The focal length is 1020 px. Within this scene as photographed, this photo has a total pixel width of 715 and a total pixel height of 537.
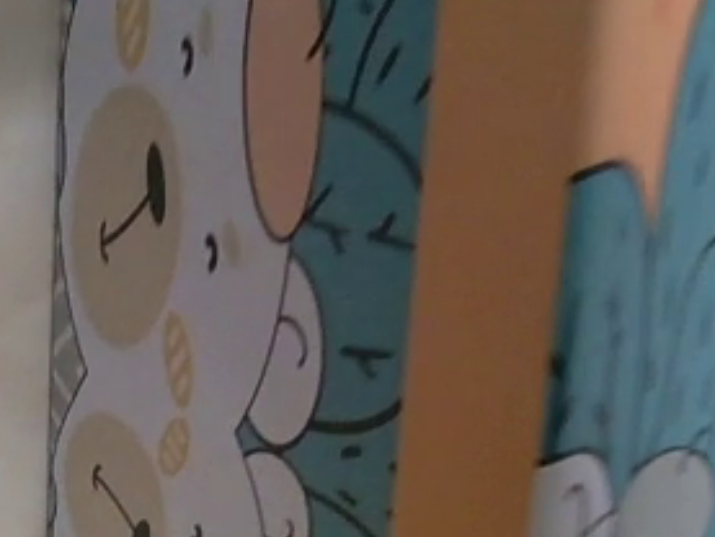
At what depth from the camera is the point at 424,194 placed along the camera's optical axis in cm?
8.5

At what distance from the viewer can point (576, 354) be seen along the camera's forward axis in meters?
0.078

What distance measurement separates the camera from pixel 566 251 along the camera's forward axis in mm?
77

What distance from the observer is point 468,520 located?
8.3 cm

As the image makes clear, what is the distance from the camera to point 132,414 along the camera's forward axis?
115 millimetres

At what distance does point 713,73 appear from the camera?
0.087m

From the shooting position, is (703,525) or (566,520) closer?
(566,520)

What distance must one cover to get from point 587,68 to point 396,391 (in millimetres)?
31

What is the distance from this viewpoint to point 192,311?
106 mm

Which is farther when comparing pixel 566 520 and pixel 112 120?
pixel 112 120

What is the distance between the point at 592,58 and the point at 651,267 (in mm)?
19

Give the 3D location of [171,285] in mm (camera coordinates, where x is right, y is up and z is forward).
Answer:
(-20, -2, 109)

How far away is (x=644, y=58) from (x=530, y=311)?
21 millimetres

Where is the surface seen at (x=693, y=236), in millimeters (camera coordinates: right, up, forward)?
(29, 3, 90)

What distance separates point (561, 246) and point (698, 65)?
0.021 meters

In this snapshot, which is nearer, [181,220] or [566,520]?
[566,520]

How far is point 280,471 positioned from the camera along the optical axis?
98mm

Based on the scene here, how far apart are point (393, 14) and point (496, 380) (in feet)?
0.103

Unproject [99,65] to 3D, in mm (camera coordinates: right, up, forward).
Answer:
(-30, 23, 117)

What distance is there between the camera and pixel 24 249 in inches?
4.83

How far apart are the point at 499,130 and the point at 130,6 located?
5.2 centimetres
